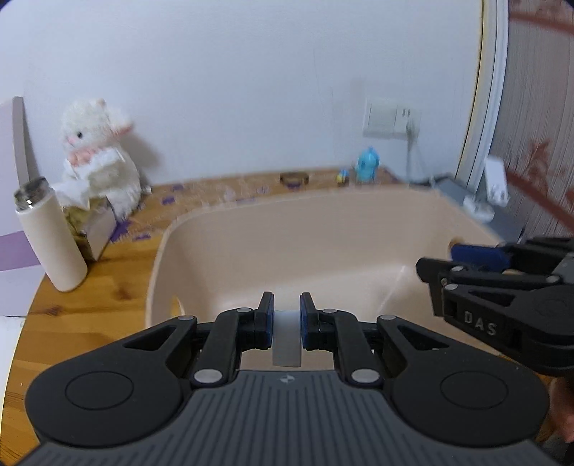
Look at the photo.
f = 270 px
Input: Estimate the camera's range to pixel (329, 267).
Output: It's about 31.2 centimeters away.
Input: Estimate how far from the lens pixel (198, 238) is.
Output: I'd say 23.7 centimeters.
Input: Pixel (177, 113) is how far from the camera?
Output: The depth is 45.6 centimeters.
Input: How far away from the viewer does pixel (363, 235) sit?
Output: Close to 29.7 centimeters.
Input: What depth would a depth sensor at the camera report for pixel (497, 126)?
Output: Roughly 58.6 centimeters from the viewpoint.
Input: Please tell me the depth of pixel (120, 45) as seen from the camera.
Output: About 33.3 centimeters.
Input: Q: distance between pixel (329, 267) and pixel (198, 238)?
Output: Straight line: 15.5 centimeters.
